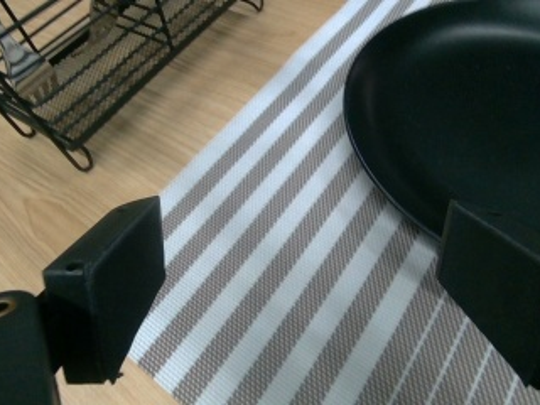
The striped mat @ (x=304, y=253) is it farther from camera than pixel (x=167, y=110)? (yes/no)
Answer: no
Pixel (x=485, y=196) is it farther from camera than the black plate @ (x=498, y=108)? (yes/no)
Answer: no
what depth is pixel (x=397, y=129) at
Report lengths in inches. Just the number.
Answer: 8.7
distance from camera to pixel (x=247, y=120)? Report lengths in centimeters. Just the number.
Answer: 24.9
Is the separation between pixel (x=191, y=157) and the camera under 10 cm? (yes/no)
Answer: no
